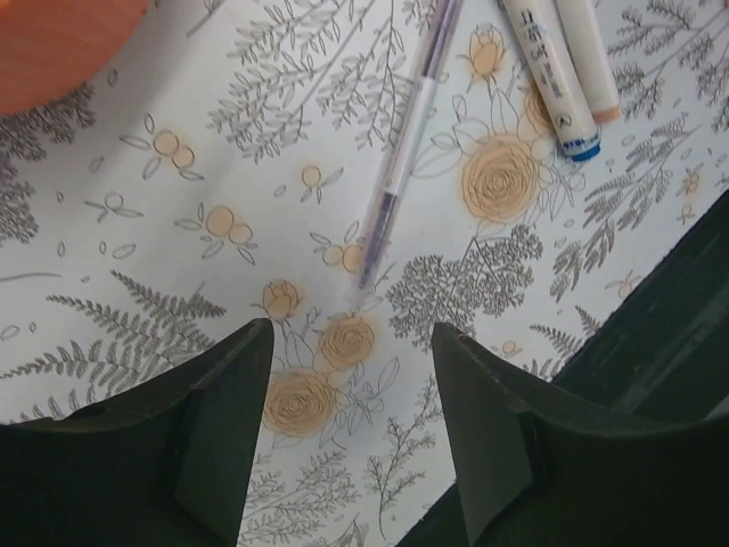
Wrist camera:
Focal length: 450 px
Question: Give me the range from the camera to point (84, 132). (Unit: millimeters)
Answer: 168

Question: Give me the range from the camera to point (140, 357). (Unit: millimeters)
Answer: 201

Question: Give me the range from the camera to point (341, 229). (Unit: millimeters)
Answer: 201

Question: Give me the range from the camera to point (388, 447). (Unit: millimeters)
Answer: 247

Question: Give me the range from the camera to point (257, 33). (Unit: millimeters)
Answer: 169

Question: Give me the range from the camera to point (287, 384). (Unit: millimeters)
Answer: 221

